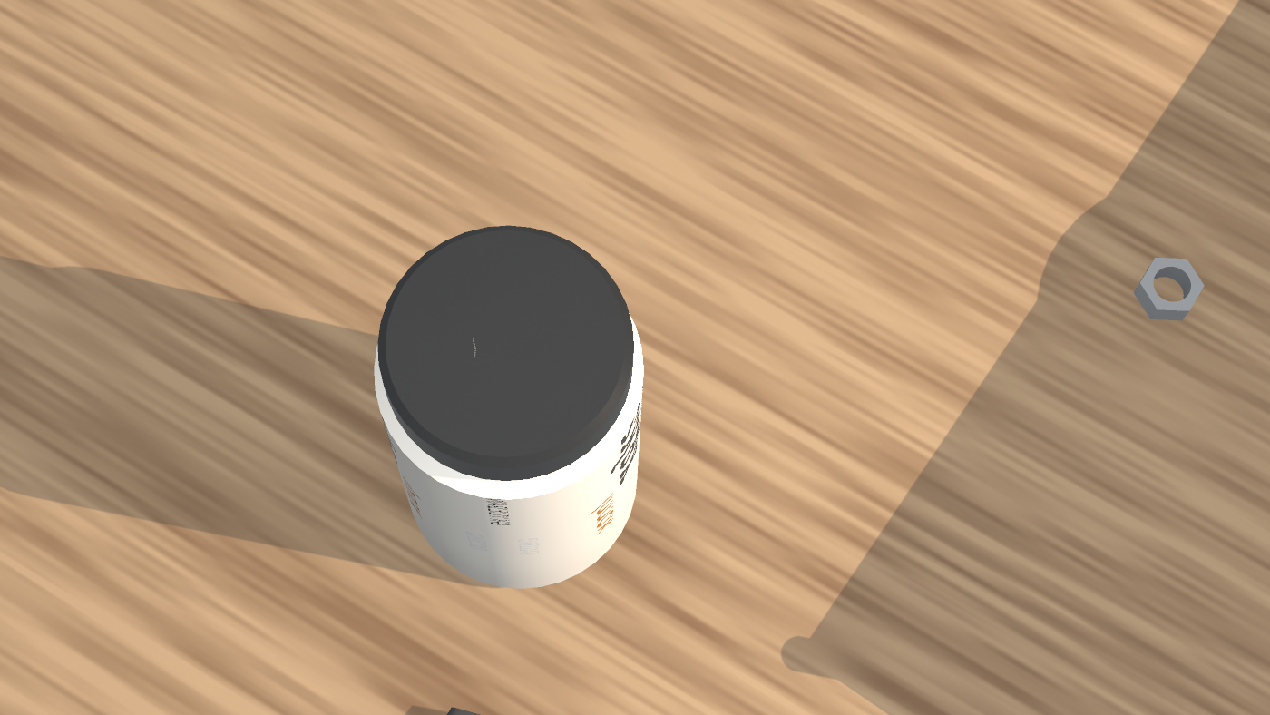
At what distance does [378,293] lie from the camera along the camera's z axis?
636 mm

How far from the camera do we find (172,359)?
629mm

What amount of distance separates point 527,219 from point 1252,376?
21.4cm

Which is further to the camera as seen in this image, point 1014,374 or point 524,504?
point 1014,374

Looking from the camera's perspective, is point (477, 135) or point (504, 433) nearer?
point (504, 433)

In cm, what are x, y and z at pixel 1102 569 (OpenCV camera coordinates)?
(13.0, 5.9, 61.3)

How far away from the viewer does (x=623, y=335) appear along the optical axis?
50.5 cm

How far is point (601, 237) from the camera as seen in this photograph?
2.109 ft

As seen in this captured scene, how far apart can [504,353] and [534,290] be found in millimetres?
17

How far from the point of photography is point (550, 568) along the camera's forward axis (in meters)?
0.59

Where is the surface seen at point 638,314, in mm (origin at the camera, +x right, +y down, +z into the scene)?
(1, -12, 635)

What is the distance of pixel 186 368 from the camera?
62.8cm

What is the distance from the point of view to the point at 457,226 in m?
0.64

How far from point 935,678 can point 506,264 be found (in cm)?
18.2

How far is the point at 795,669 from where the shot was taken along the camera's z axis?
603mm

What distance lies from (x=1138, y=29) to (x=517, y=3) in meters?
0.19

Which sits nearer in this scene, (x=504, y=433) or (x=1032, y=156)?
(x=504, y=433)

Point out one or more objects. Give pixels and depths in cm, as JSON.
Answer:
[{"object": "nut", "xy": [1176, 273], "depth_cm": 63.7}]
